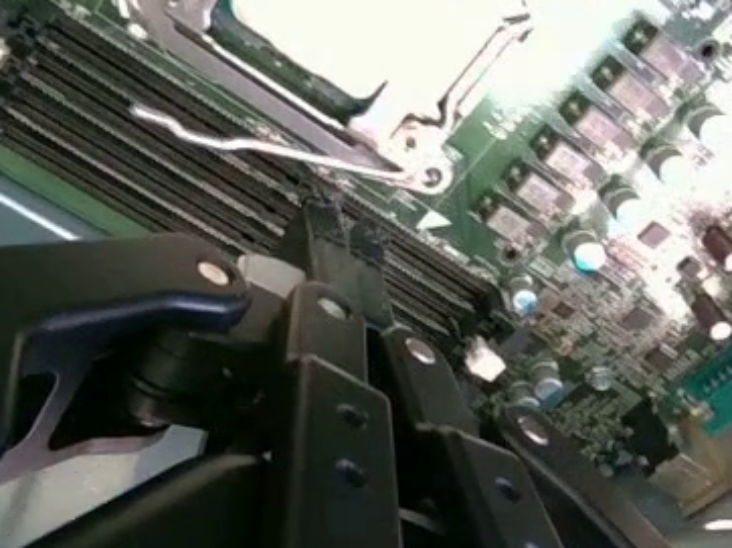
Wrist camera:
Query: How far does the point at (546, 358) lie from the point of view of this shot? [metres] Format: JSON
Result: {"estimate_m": 0.240}
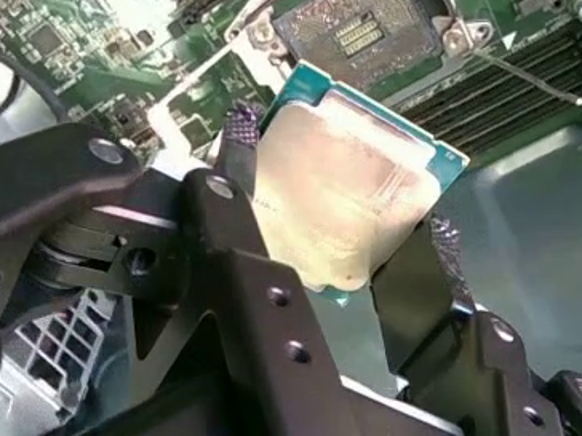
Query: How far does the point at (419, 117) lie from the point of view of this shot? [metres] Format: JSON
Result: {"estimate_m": 0.302}
